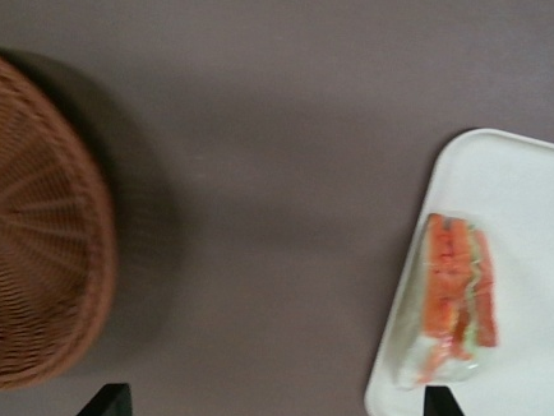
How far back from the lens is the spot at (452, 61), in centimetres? 33.7 centimetres
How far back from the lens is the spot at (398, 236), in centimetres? 37.6 centimetres
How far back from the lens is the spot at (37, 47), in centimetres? 40.6 centimetres
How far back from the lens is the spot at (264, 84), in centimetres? 37.2 centimetres
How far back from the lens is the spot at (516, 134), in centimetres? 33.6 centimetres
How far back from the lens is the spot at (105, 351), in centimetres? 46.8 centimetres
